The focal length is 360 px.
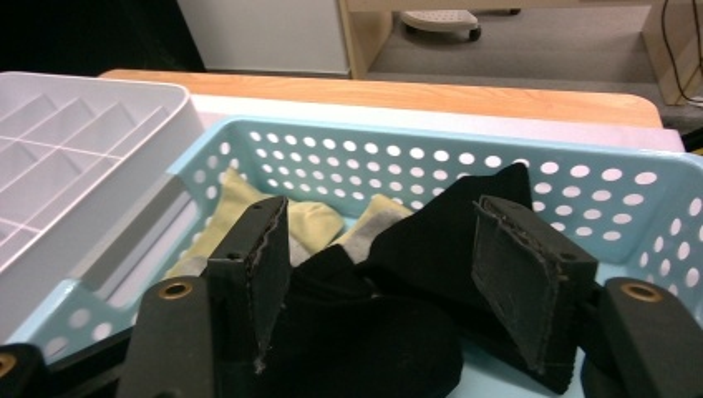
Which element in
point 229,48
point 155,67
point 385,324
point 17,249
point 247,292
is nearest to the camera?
point 247,292

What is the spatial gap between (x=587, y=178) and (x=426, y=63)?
61.24 inches

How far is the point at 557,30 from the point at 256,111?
5.748 feet

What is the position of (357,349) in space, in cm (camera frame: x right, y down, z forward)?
(0.3, 7.3, 17.5)

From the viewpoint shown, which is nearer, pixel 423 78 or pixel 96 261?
pixel 96 261

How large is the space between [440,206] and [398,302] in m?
0.06

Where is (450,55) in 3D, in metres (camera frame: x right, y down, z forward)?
(0.454, -0.654, 1.636)

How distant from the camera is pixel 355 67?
1529 mm

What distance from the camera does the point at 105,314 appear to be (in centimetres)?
19.3

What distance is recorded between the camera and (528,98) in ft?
1.29

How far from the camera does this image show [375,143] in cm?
23.1

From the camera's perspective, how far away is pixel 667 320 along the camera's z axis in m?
0.06

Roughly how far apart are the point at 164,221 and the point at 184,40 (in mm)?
1479

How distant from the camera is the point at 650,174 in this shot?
7.18 inches

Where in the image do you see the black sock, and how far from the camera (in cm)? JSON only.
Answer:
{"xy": [431, 274], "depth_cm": 18.4}

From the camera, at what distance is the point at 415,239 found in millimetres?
194

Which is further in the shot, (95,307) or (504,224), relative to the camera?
(95,307)

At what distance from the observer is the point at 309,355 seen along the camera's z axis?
16.7 cm
